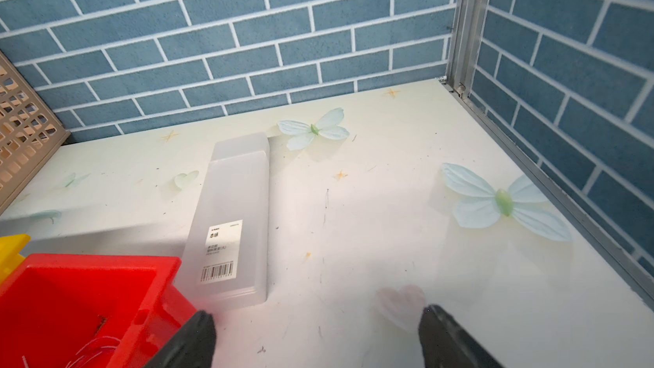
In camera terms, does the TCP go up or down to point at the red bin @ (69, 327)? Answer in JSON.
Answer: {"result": "down"}
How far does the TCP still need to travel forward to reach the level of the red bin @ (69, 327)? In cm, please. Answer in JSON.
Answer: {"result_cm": 6.2}
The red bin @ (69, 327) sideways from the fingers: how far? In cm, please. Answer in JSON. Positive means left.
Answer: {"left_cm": 18.0}
